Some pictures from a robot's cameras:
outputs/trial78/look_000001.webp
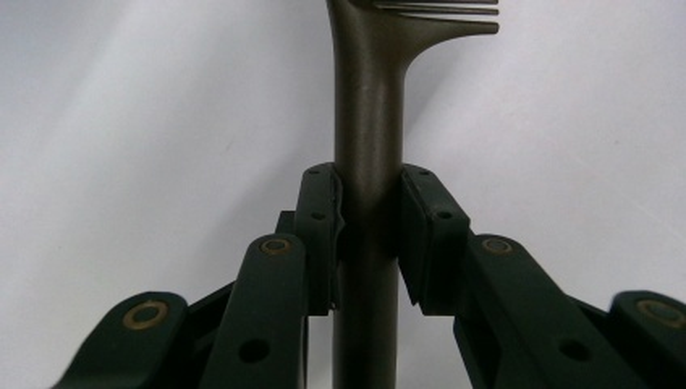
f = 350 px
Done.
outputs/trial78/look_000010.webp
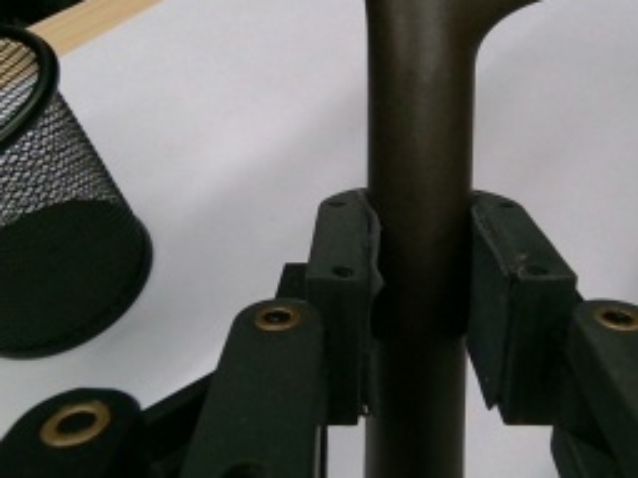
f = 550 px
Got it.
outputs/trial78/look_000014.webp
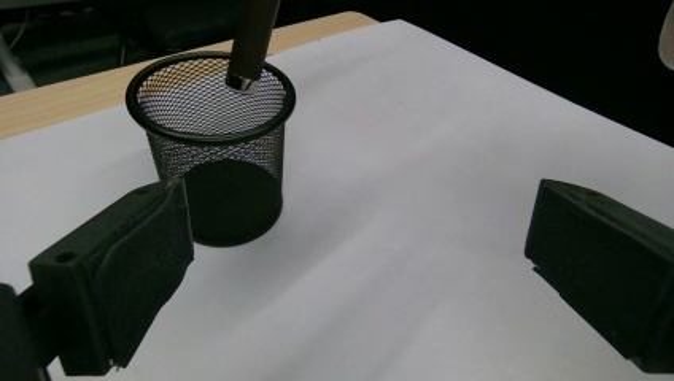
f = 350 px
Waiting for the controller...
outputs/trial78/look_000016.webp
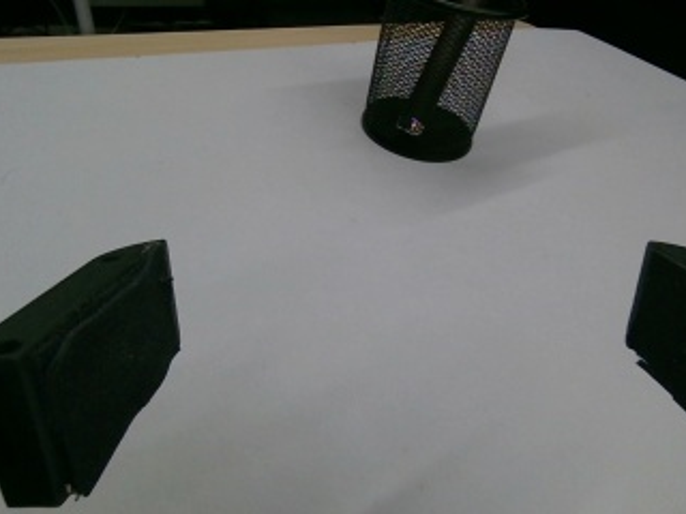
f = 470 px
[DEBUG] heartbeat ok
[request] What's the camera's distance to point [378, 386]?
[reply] Around 183 millimeters.
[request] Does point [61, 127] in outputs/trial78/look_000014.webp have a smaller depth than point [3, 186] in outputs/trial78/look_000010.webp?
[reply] No.
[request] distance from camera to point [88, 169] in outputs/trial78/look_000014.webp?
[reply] Around 265 millimeters.
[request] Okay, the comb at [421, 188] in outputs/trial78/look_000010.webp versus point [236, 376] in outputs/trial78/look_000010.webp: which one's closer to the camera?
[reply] Point [236, 376] in outputs/trial78/look_000010.webp.
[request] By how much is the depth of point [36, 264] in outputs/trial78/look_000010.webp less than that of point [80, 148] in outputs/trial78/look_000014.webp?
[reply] 75 millimeters.
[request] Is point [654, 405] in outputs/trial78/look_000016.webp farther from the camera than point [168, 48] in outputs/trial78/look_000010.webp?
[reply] No.
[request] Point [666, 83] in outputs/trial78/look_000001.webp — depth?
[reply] Around 132 millimeters.
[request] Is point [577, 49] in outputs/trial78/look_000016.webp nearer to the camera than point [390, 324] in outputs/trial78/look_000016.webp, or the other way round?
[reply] Point [390, 324] in outputs/trial78/look_000016.webp.
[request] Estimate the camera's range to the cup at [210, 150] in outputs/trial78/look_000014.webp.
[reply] Around 172 millimeters.
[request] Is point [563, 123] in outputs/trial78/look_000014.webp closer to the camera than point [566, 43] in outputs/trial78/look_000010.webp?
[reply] No.
